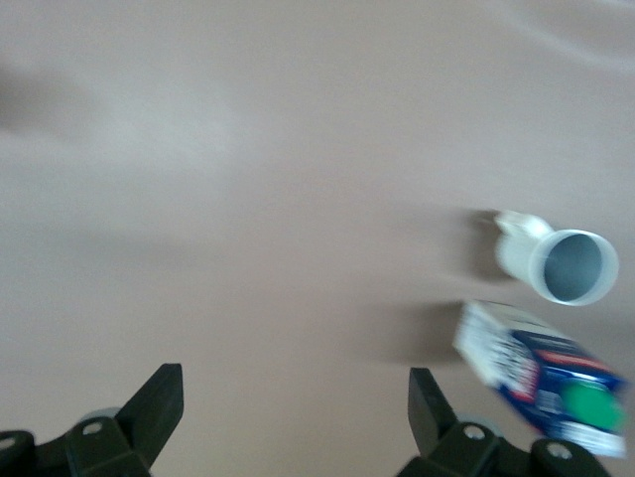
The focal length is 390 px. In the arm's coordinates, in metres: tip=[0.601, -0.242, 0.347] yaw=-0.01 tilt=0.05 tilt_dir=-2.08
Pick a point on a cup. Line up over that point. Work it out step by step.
Cup: pixel (568, 266)
Where the gripper would land: (319, 254)
Offset right in the image ≈ 0.310 m
Offset up in the image ≈ -0.015 m
Image right, in the arm's axes = (cos(yaw), sin(yaw)) = (cos(-0.01), sin(-0.01)) = (1.000, -0.010)
Image up, in the arm's axes = (-sin(yaw), cos(yaw)) = (0.010, 1.000)
Move = offset right × image right + offset up × image up = 0.310 × (1.000, -0.010) + (-0.015) × (0.010, 1.000) = (0.310, -0.018) m
Goal = tip + move = (0.601, -0.242) + (0.310, -0.018) = (0.911, -0.260) m
Distance to move = √(0.310² + (-0.018)²) = 0.311 m
Lined up already (within 0.02 m)? 0.311 ≥ 0.02, so no
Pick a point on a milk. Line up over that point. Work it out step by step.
Milk: pixel (546, 378)
Where the gripper would land: (319, 254)
Offset right in the image ≈ 0.205 m
Offset up in the image ≈ -0.084 m
Image right, in the arm's axes = (cos(yaw), sin(yaw)) = (cos(-0.01), sin(-0.01)) = (1.000, -0.010)
Image up, in the arm's axes = (-sin(yaw), cos(yaw)) = (0.010, 1.000)
Move = offset right × image right + offset up × image up = 0.205 × (1.000, -0.010) + (-0.084) × (0.010, 1.000) = (0.204, -0.086) m
Goal = tip + move = (0.601, -0.242) + (0.204, -0.086) = (0.805, -0.328) m
Distance to move = √(0.204² + (-0.086)²) = 0.221 m
Lined up already (within 0.02 m)? 0.221 ≥ 0.02, so no
